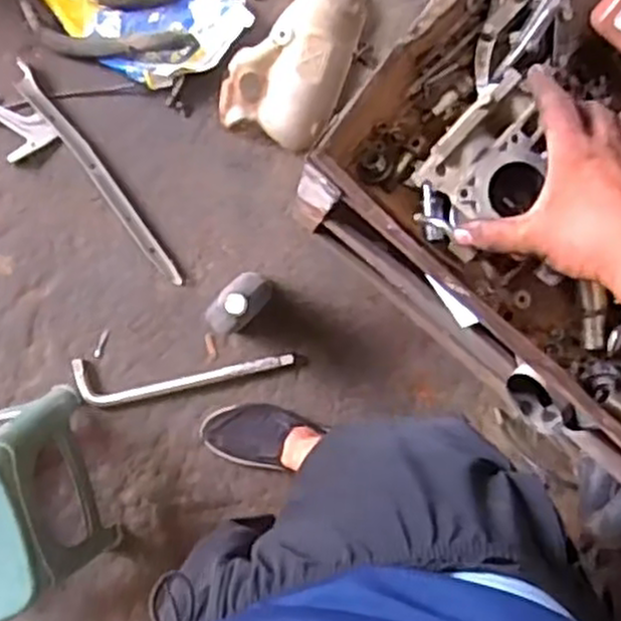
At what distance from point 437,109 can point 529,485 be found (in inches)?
12.75

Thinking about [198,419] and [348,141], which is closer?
[348,141]

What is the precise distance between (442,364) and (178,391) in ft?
1.556

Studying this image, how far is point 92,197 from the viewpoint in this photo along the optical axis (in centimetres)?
137.3

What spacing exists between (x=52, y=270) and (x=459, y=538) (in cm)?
106.4

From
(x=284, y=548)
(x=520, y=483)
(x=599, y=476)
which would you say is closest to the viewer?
(x=284, y=548)

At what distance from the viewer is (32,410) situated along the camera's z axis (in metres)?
1.244

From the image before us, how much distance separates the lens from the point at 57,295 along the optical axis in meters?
1.383

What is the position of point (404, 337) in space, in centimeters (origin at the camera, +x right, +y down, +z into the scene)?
(16.5, 4.8, 139.3)

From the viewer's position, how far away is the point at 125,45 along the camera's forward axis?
1333 mm

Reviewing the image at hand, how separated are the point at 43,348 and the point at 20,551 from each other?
0.432 metres

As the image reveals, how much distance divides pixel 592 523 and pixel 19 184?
1070 millimetres

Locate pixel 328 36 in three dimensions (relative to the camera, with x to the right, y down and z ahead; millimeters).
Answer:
(29, -463, 1330)

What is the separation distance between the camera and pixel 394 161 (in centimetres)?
67.8

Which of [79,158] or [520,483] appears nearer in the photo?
[520,483]

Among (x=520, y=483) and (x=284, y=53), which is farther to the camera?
(x=284, y=53)

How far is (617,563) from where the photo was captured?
142.6 centimetres

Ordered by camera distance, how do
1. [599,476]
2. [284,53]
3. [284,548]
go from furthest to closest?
[284,53] → [599,476] → [284,548]

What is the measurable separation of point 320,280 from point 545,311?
72.9 cm

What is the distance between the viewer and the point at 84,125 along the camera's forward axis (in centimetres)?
135.6

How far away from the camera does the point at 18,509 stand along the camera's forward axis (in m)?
1.055

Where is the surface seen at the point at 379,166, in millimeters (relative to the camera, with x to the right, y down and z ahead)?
(57, -121, 660)

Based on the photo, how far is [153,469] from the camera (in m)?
1.396
